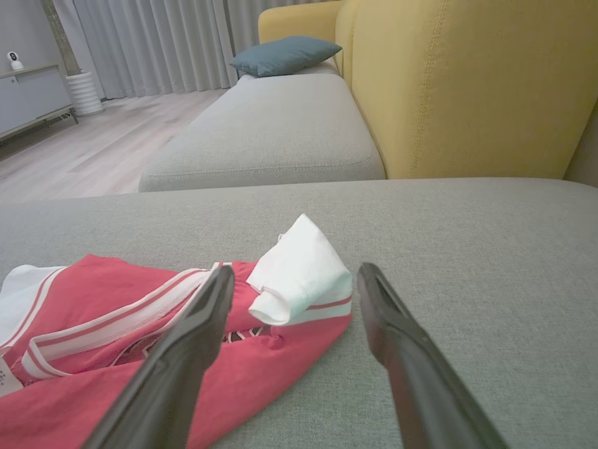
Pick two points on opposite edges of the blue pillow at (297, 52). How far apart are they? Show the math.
Physical size ≈ 52.5 cm
Opposite edges: (238, 69), (333, 43)
Size in the image = √((333 - 238)² + (69 - 43)²) = 98 px
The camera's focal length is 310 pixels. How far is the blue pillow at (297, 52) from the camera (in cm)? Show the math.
Depth = focal length × physical size / size in the image = 310 × 52.5 / 98 = 166.1 cm
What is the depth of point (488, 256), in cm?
29.7
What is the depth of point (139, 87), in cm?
360.0
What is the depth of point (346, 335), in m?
0.24
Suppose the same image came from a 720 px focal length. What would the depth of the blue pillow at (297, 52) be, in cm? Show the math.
Depth = focal length × physical size / size in the image = 720 × 52.5 / 98 = 385.7 cm
